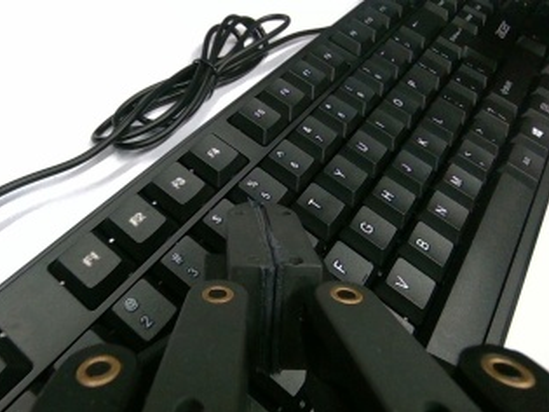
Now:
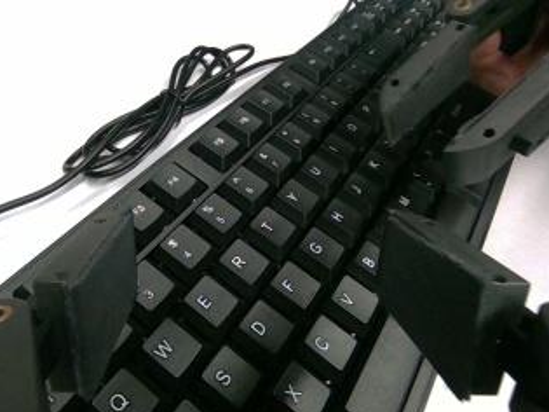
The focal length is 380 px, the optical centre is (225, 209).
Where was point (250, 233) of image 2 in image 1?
[297, 209]
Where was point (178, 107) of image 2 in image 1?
[212, 78]
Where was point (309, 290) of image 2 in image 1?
[362, 272]
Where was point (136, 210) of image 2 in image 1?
[176, 182]
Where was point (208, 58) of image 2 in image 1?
[240, 28]
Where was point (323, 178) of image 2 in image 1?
[371, 155]
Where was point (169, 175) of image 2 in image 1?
[209, 147]
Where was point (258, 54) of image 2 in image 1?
[293, 26]
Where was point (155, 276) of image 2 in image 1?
[199, 253]
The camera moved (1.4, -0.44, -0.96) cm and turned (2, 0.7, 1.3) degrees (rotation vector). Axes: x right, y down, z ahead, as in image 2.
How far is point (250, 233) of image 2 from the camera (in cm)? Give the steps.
In image 1: (297, 209)
Lens distortion: small
With the camera's turn undone = (297, 209) rotated by (-2, -0.7, -1.3) degrees = (292, 221)
Shift in x = 292 − 250 = 42 px
Pixels from centre = 292 − 225 = 67 px
Depth = (focal length × move right − pixels from centre × move ahead) / shift = (380 × 1.4 − 67 × (-0.96)) / 42 = (532 − (-64.32)) / 42 = 596.32 / 42 = 14.2 cm
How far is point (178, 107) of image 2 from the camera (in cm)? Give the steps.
In image 1: (212, 78)
Lens distortion: small
With the camera's turn undone = (212, 78) rotated by (-2, -0.7, -1.3) degrees = (205, 93)
Shift in x = 205 − 178 = 27 px
Pixels from centre = 205 − 225 = -20 px
Depth = (focal length × move right − pixels from centre × move ahead) / shift = (380 × 1.4 − (-20) × (-0.96)) / 27 = (532 − 19.2) / 27 = 512.8 / 27 = 19.0 cm
